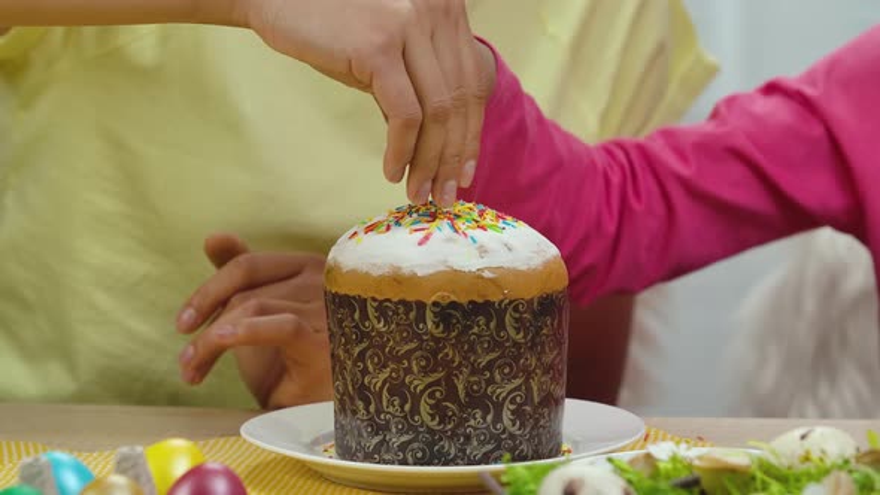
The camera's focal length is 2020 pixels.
distance from the easter cake @ (448, 337) to the small white egg @ (813, 446) is roughly 8 inches
The distance from the camera to the small white egg @ (813, 446) is 34 inches.
The real width of the easter cake is roughly 5 inches.
